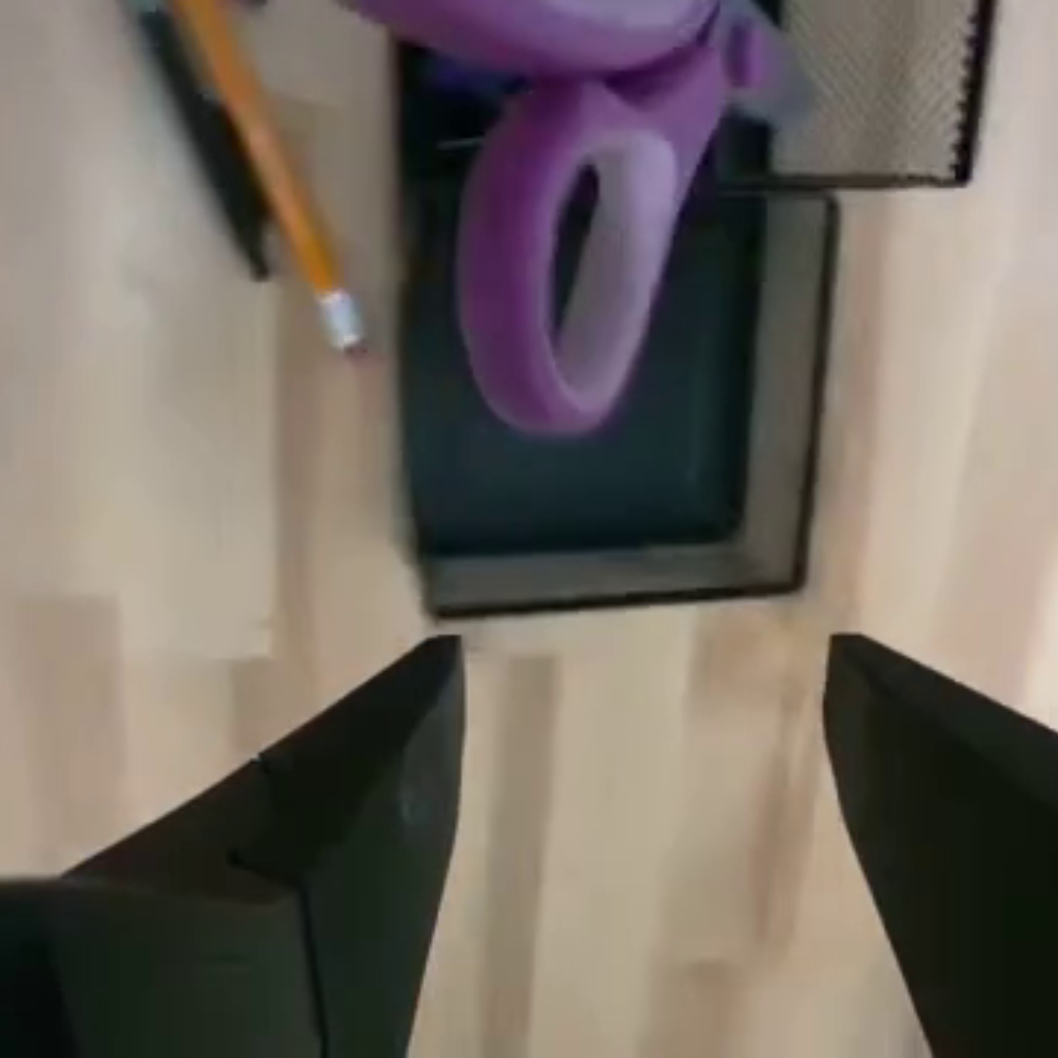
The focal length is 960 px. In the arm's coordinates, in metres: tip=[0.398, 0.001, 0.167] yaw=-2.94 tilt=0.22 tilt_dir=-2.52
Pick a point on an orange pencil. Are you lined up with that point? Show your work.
Orange pencil: pixel (236, 86)
Spot straight below the gripper: (484, 427)
Offset right in the picture ≈ -0.062 m
Offset up in the picture ≈ 0.090 m
Picture right, in the arm's axes = (cos(yaw), sin(yaw)) = (cos(-2.94), sin(-2.94)) = (-0.980, -0.200)
Picture up, in the arm's axes = (-sin(yaw), cos(yaw)) = (0.200, -0.980)
Move = offset right × picture right + offset up × picture up = -0.062 × (-0.980, -0.200) + 0.090 × (0.200, -0.980) = (0.079, -0.076) m
Target = tip + move = (0.398, 0.001) + (0.079, -0.076) = (0.477, -0.075) m
Distance to move = √(0.079² + (-0.076)²) = 0.110 m
Lined up (within 0.02 m)? 0.110 ≥ 0.02, so no
